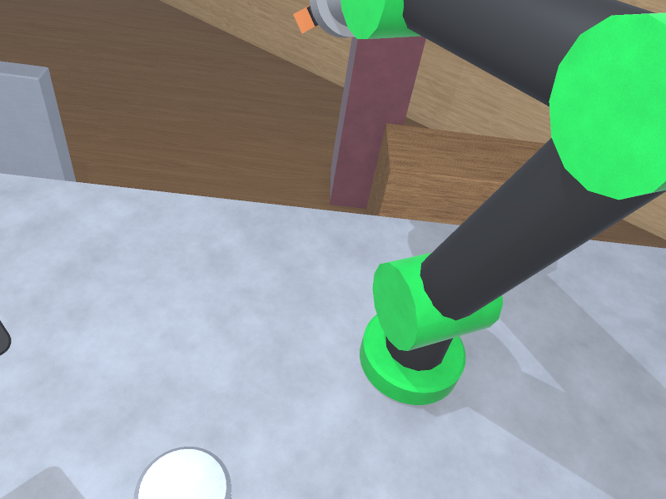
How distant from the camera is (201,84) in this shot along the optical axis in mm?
2734

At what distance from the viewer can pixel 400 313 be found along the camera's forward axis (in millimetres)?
565

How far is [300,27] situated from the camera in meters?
0.652

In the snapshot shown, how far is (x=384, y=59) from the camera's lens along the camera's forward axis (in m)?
1.786

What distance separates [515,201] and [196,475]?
323mm

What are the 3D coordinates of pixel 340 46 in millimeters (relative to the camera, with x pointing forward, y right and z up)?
(2774, 39, 1007)

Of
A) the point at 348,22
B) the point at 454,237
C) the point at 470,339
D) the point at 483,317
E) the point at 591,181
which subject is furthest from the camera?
the point at 470,339

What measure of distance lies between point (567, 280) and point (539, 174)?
50.2 cm

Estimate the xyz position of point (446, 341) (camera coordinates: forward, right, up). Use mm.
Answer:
(603, 123, -99)

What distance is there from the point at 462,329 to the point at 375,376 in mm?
123

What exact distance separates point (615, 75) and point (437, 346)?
371 millimetres

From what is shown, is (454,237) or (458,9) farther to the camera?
(454,237)

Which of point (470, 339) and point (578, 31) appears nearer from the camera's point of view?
point (578, 31)

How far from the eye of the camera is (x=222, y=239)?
2.577 ft

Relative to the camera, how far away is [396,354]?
0.632m

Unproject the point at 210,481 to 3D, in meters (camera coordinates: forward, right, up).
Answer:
(0.441, -0.097, -0.184)

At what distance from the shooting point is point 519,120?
2.445 meters

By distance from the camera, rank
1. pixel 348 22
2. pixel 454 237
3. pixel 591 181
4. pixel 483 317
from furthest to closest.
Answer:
pixel 483 317
pixel 348 22
pixel 454 237
pixel 591 181

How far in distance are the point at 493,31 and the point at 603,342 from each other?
1.712 ft

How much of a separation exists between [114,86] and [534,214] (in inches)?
103.47

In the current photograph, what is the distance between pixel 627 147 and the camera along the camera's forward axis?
0.289m

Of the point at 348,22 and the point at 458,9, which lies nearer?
the point at 458,9

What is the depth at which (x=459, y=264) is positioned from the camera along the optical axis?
479 mm
